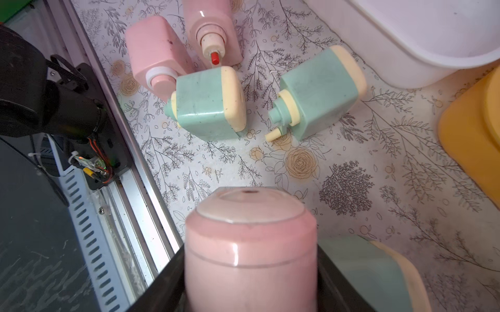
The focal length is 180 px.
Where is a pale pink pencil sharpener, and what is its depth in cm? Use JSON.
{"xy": [250, 246], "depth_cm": 5.9}
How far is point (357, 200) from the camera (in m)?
0.206
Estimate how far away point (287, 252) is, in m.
0.062
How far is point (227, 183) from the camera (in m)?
0.233
